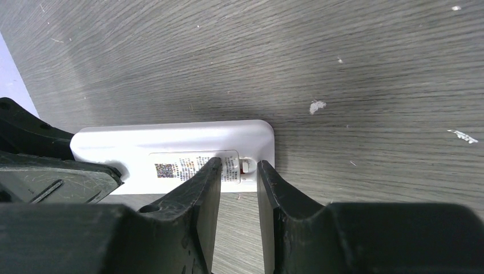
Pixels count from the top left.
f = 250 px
Query: The small printed label at (177,165) closer than 20 mm to the fingertips?
Result: no
